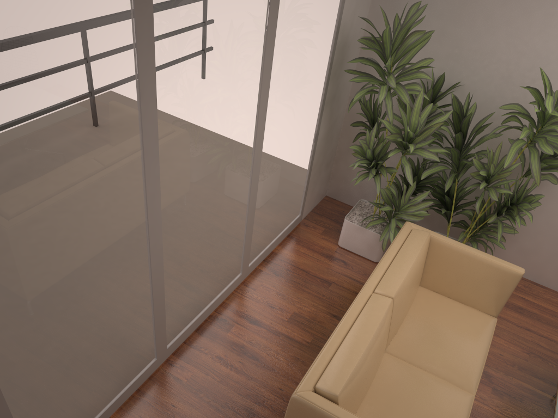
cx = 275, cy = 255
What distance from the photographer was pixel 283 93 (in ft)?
10.4

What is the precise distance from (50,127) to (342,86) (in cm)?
298

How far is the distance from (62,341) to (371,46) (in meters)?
2.82

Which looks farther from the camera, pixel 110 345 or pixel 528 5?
pixel 528 5

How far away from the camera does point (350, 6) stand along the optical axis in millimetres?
3559

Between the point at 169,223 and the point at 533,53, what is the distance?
2.92 meters

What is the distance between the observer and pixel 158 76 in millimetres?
2043

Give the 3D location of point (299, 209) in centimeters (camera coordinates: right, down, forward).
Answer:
(22, -43, 449)

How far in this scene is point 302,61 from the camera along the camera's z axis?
3.22 meters

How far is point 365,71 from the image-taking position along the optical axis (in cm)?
419

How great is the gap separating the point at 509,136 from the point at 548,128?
78cm

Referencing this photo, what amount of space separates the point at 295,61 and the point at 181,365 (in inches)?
85.1

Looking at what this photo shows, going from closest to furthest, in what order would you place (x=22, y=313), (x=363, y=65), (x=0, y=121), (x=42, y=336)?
(x=0, y=121)
(x=22, y=313)
(x=42, y=336)
(x=363, y=65)

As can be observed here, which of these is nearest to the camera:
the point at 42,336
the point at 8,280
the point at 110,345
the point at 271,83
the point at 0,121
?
the point at 0,121

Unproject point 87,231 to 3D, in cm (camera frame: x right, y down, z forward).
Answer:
(-80, -10, 206)

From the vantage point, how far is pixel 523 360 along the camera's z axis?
3.70 m

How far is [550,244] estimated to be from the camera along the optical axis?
4182mm

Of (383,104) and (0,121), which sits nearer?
(0,121)

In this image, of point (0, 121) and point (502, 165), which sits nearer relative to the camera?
point (0, 121)

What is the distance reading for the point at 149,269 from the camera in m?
2.62

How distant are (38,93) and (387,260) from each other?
2.25m

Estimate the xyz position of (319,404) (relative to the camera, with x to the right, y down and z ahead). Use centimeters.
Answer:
(21, 70, 228)

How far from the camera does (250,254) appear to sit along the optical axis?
3.86 m
